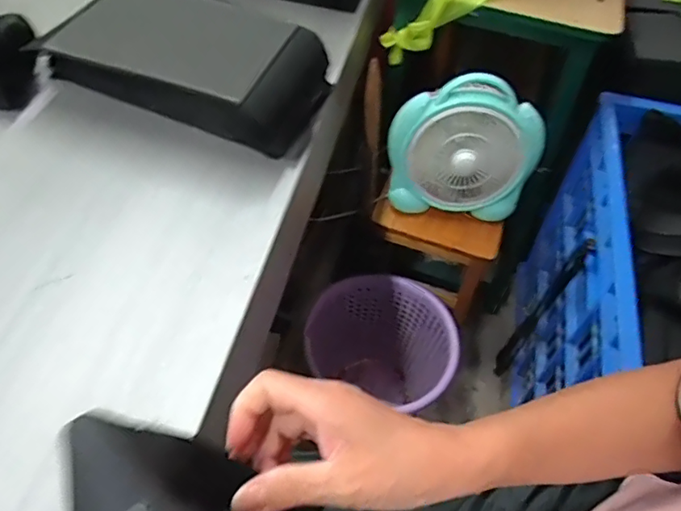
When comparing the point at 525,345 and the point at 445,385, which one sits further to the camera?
the point at 525,345

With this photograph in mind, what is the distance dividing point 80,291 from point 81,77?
299mm

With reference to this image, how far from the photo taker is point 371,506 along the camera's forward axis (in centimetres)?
29.9

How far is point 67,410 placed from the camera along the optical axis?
0.406 metres

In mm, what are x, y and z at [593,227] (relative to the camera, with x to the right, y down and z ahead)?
(392, -44, 832)

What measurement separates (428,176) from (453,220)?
0.093 m

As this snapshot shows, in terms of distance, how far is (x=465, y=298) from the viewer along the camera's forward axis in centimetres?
127.5

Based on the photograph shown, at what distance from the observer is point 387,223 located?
3.078ft

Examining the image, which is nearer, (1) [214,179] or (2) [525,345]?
(1) [214,179]

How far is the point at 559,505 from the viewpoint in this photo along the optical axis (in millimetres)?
425

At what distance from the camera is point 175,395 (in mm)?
408

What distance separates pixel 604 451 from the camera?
1.191 ft

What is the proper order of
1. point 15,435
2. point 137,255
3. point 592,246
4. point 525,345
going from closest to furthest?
point 15,435, point 137,255, point 592,246, point 525,345

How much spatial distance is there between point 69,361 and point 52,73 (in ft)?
1.248

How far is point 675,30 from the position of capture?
98.2 cm

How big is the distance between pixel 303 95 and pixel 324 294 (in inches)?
21.41

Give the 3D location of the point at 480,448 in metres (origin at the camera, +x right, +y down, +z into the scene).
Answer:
(0.083, 0.114, 0.320)

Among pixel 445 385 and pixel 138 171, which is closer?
pixel 138 171

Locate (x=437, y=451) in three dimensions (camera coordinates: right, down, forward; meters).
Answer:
(0.055, 0.111, 0.307)

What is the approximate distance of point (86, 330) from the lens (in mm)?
445

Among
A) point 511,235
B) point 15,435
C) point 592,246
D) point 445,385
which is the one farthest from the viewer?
point 511,235

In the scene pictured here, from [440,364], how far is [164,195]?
73.5cm

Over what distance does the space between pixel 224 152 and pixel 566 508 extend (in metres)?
0.459
